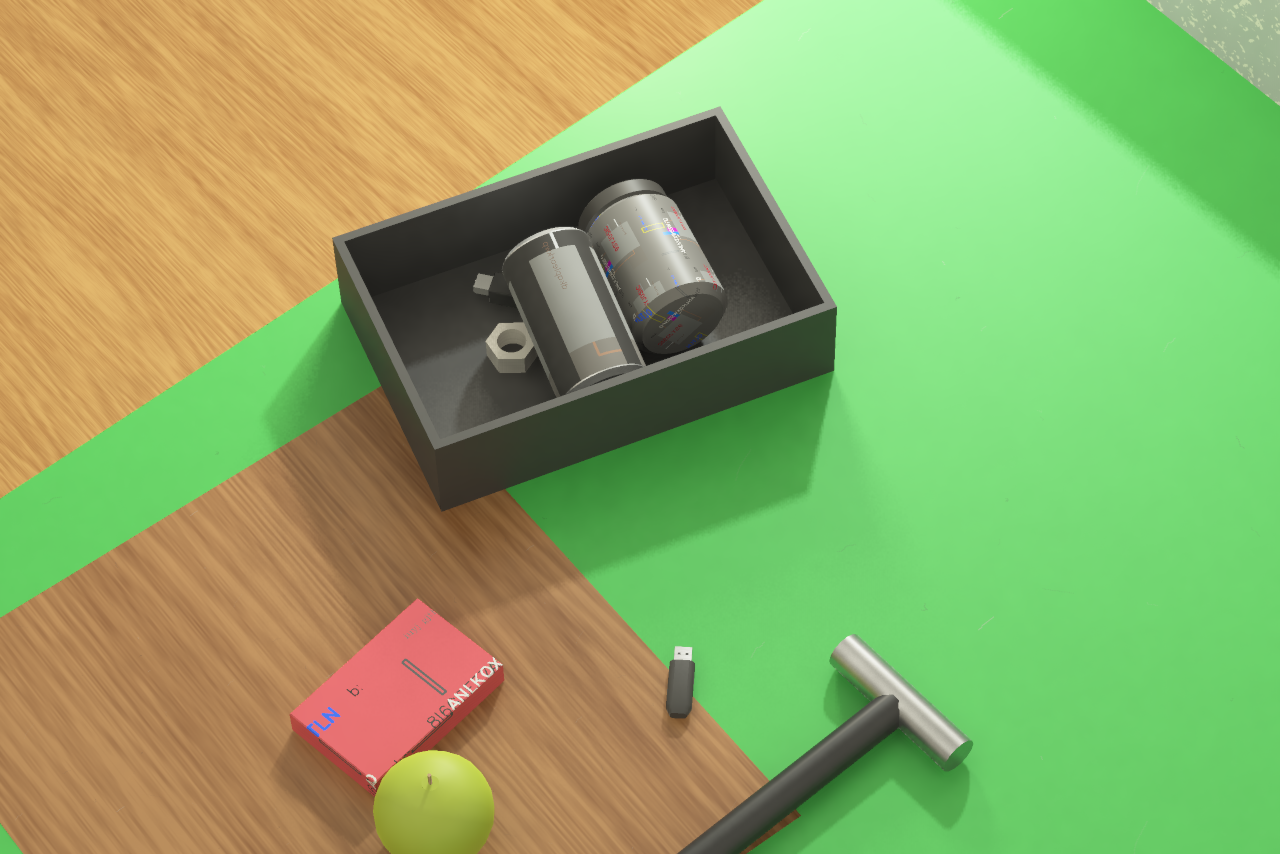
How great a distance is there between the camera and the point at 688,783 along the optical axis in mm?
2334

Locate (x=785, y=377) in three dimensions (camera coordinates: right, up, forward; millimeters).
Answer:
(103, 35, 2508)

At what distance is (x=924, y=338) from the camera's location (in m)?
2.542

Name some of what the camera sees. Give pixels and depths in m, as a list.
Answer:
- jar (653, 266): 2.487 m
- USB stick (680, 683): 2.366 m

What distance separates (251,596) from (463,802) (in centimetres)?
26.0

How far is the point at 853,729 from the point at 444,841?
282 millimetres

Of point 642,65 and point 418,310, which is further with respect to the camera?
point 642,65

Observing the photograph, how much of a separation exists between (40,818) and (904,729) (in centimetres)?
57.0

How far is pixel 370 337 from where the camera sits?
8.193 ft

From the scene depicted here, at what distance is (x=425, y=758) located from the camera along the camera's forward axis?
2.271 m

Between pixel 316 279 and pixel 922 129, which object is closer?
pixel 922 129

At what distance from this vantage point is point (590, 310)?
2.465m

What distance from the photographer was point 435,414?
2507 millimetres

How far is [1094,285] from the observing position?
101.06 inches

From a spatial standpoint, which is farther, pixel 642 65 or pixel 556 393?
pixel 642 65

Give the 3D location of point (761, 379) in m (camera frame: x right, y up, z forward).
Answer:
(0.085, 0.033, 2.497)

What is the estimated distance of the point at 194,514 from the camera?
246.4cm

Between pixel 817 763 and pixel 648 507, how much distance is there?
0.247m
